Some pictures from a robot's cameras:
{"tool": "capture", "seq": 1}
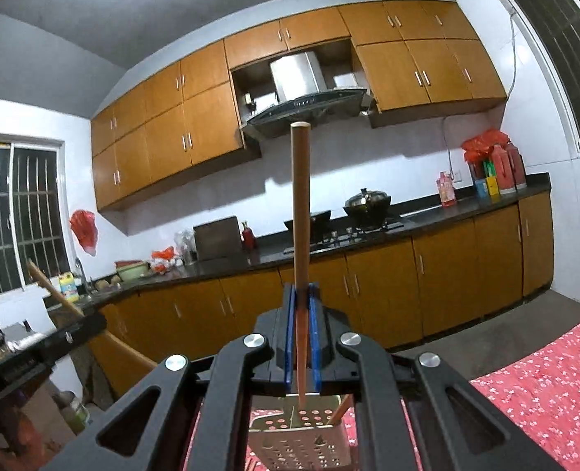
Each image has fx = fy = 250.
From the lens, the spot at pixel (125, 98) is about 1.72 m away.
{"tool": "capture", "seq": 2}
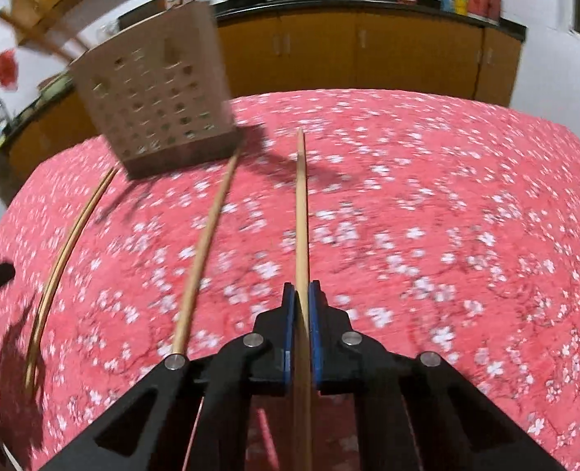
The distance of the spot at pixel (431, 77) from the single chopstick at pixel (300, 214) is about 1.50 m.
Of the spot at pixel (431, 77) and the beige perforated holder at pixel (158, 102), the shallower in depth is the beige perforated holder at pixel (158, 102).
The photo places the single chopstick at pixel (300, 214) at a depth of 0.16 m.
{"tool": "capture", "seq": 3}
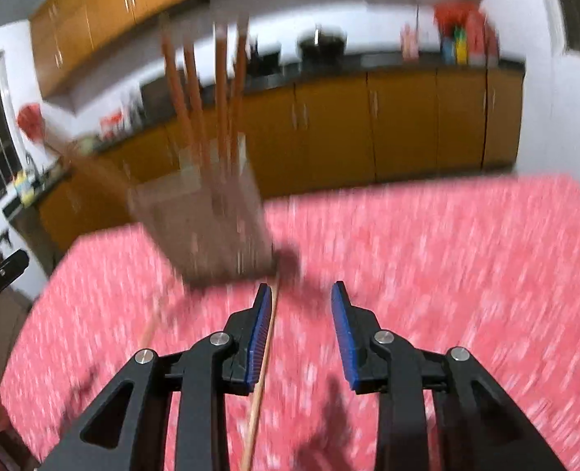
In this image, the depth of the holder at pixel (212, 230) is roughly 0.25 m.
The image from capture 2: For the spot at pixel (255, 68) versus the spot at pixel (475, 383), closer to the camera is the spot at pixel (475, 383).
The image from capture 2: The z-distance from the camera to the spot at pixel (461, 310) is 0.11 m.
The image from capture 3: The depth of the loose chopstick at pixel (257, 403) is 0.18 m.
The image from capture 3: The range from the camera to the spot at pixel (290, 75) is 1.13 m.
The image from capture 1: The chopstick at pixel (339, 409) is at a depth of 0.21 m.
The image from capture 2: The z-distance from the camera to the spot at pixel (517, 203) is 0.15 m.
